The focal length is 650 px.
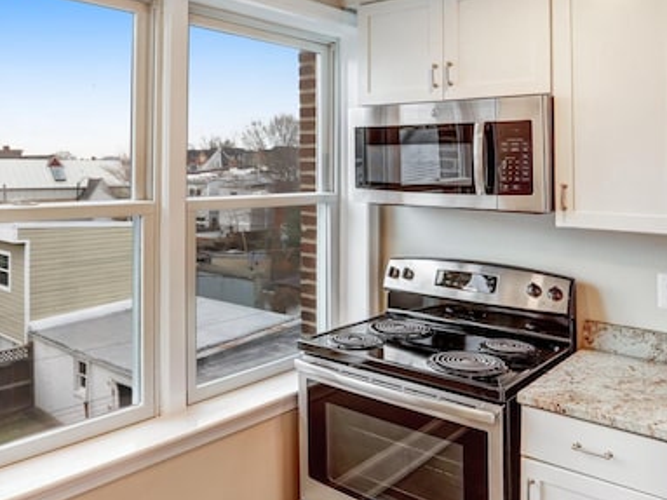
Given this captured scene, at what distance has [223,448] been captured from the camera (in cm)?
232

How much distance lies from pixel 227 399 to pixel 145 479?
0.50 metres

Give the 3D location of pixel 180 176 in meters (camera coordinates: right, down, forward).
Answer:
(-0.54, -0.25, 2.25)

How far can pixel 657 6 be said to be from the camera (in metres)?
2.13

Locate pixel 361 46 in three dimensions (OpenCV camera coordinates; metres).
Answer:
(0.11, -0.84, 2.75)

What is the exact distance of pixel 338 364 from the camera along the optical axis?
2.39 m

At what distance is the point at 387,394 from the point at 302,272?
883mm

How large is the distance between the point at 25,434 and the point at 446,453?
1.33 meters

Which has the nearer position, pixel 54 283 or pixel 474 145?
pixel 54 283

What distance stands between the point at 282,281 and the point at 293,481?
0.84 m

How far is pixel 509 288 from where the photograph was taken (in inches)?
104

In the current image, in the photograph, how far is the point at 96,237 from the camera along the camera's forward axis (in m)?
2.09

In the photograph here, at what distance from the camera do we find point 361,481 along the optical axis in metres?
2.36

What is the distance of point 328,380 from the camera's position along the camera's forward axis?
2.41 meters

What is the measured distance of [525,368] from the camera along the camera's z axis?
2.22 m

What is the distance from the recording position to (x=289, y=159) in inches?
113

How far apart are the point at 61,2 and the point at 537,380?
1.91 m

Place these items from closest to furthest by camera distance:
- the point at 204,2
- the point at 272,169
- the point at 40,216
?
the point at 40,216
the point at 204,2
the point at 272,169

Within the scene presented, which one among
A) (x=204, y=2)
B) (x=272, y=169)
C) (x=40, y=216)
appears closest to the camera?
(x=40, y=216)

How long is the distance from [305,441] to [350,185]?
1.07 meters

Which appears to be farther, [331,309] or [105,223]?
[331,309]

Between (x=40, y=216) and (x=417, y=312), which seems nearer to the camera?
(x=40, y=216)

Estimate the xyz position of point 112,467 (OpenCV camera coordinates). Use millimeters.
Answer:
(-674, 663, 1908)
